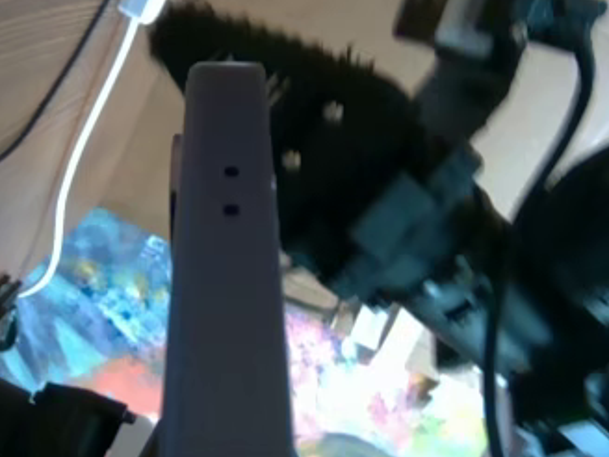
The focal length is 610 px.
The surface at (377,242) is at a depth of 8.0in.
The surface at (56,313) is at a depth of 42.1in.
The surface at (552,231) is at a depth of 9.4in.
